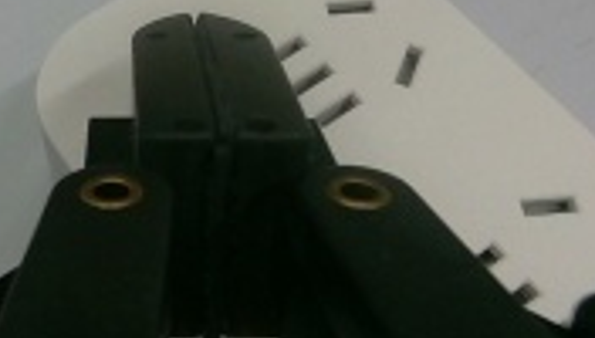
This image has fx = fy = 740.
(1) How much distance separates the camera from the spot at pixel (x=447, y=268)? Tell me briefly.
Solution: It's about 2.8 inches away.
(2) Between the spot at pixel (x=167, y=302) and the spot at pixel (x=539, y=258), which is nearer the lens? Tell me briefly.
Solution: The spot at pixel (x=167, y=302) is closer.
(3) From this vantage point, how far off is the spot at pixel (x=147, y=211)? Tell me briefly.
Solution: Somewhere near 2.8 inches.
(4) camera to the spot at pixel (x=305, y=295) distance pls
Tell me briefly.
Solution: It's 3.1 inches away.
